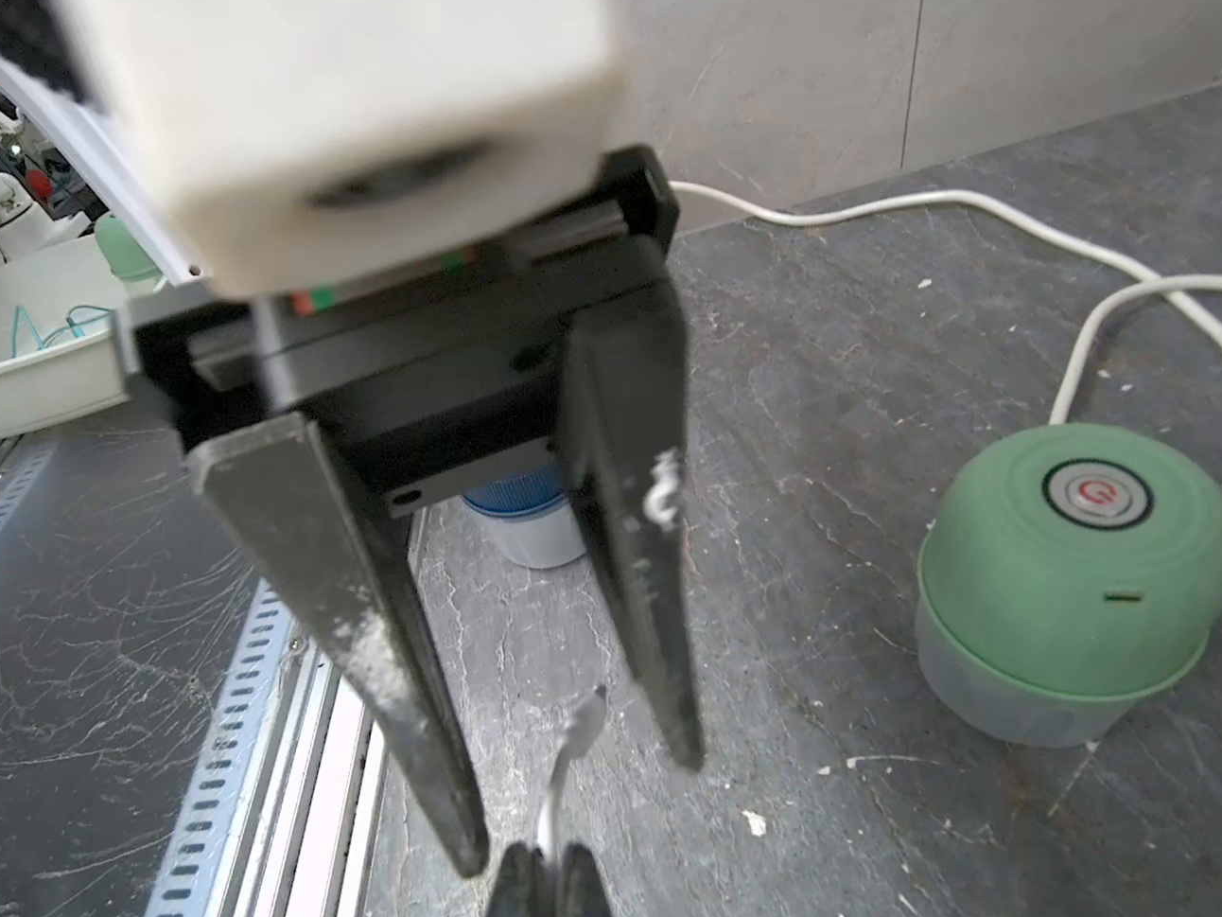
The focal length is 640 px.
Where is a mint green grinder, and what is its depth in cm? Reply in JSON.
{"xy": [1080, 555], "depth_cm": 20.2}
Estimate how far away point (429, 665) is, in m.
0.133
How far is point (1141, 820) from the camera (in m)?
0.247
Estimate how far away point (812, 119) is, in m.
0.599
